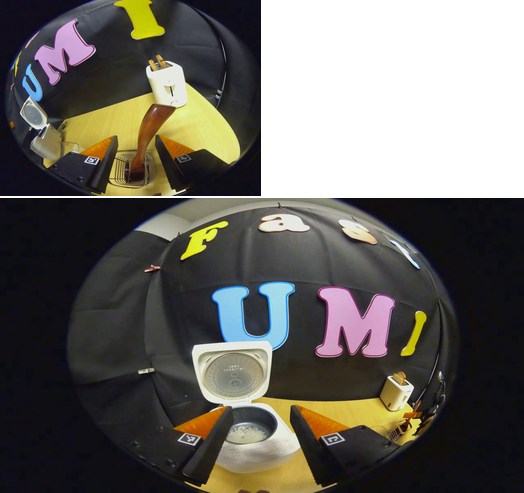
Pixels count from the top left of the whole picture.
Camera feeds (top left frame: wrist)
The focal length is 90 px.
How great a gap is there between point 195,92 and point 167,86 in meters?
0.192

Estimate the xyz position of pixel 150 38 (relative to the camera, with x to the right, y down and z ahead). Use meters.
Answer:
(0.086, -0.295, 0.292)

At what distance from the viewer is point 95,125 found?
1.381ft

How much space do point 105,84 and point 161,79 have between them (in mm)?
291

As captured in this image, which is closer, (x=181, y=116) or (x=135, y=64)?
(x=181, y=116)

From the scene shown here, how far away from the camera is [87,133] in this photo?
14.85 inches

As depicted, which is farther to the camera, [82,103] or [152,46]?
[82,103]

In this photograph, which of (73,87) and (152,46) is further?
(73,87)

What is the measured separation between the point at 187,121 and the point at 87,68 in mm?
464

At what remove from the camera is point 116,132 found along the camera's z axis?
1.043 feet

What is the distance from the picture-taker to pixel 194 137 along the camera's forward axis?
0.170m

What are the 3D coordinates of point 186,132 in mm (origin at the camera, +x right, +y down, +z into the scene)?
(161, 112, 197)

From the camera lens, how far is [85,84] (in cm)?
40.6

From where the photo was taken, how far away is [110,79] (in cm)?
40.7

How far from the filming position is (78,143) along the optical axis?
33.3 cm

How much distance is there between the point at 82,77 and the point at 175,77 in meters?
0.400

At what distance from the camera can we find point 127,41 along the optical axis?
0.291 meters
